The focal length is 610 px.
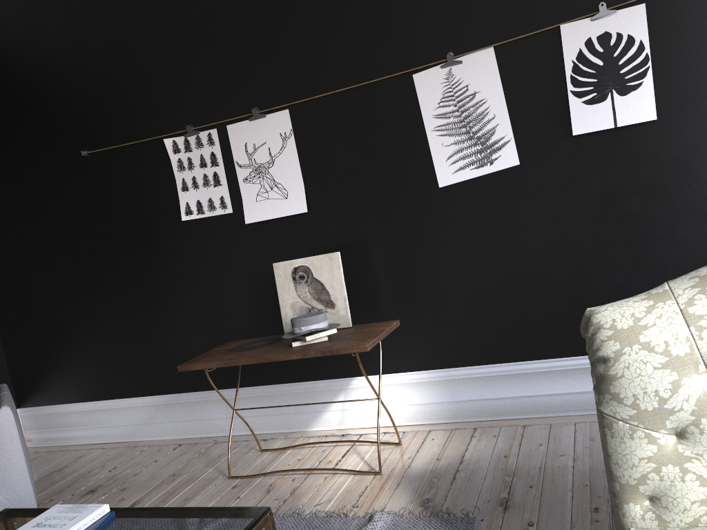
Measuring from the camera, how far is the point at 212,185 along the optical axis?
407 centimetres

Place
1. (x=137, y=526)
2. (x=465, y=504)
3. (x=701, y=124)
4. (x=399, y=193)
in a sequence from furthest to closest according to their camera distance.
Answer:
(x=399, y=193) → (x=701, y=124) → (x=465, y=504) → (x=137, y=526)

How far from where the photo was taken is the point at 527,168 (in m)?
3.36

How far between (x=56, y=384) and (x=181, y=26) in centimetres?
292

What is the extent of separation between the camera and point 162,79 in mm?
4072

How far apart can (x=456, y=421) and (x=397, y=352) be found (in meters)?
0.55

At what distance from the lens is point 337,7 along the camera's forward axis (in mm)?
3581

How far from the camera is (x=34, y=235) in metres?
4.69

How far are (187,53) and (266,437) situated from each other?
258cm

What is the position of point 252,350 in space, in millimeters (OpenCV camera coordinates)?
(-569, 411, 3445)

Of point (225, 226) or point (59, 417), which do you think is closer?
point (225, 226)

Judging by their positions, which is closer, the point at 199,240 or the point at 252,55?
the point at 252,55

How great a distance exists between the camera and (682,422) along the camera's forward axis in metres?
1.53

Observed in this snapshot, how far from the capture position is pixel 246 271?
13.4ft

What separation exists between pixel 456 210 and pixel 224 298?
170 cm

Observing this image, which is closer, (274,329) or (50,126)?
(274,329)

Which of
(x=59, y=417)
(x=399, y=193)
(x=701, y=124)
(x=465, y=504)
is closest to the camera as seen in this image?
(x=465, y=504)

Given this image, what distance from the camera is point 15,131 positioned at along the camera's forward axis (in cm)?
459

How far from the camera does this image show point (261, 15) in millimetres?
3753

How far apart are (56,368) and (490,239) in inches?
139

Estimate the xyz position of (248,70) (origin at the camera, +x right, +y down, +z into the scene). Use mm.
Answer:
(-657, -1297, 3843)

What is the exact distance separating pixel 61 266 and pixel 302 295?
7.14 feet

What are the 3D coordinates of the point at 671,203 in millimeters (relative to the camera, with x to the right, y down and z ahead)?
(1630, -380, 3139)
